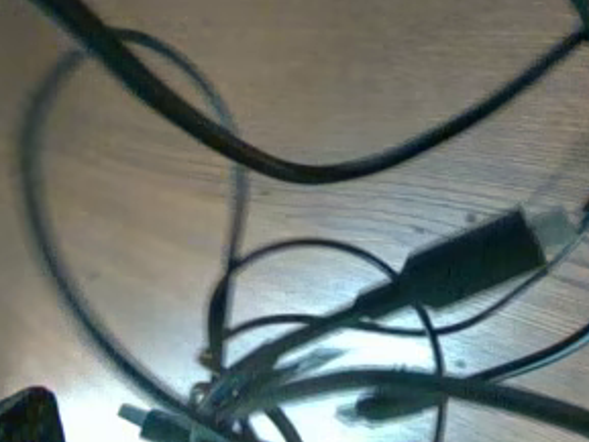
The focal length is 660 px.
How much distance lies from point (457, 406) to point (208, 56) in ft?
0.954

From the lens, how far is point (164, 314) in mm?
583

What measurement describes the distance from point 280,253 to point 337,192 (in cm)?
7.3

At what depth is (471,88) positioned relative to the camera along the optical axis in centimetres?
31.4

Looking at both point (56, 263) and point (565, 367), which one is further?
point (56, 263)

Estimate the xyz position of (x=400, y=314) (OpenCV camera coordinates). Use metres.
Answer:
(0.061, 0.053, 0.373)

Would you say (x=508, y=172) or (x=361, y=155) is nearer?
(x=508, y=172)

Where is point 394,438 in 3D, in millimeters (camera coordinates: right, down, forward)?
(60, 129, 394)

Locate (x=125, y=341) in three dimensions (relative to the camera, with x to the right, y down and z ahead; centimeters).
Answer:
(-15.4, 11.1, 64.6)

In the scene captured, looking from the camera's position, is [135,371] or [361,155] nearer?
[361,155]

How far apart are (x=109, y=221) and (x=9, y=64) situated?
0.262 metres

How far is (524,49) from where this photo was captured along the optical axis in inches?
11.33

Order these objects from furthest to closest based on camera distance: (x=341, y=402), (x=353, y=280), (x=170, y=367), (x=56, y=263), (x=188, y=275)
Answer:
(x=56, y=263), (x=170, y=367), (x=188, y=275), (x=341, y=402), (x=353, y=280)

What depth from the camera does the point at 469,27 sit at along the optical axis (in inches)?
12.12

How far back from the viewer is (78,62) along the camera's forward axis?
63.4cm

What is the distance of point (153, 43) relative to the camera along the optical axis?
0.529m

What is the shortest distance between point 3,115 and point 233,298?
1.505ft

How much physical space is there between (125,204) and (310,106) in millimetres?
262

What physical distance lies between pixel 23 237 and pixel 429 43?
2.041ft

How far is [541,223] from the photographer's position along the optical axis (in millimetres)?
296

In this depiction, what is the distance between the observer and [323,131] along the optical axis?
39.8 cm

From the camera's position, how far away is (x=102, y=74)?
23.70 inches

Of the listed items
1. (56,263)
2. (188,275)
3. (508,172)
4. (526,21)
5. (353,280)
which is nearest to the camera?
(526,21)
